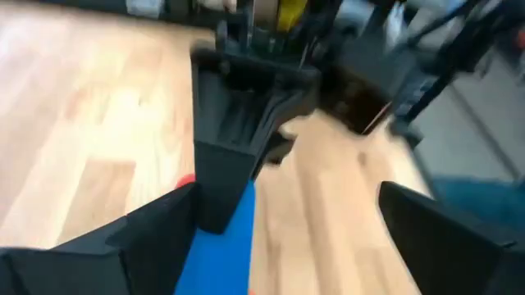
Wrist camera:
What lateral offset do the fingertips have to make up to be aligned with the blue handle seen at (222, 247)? 2.8 centimeters to the left
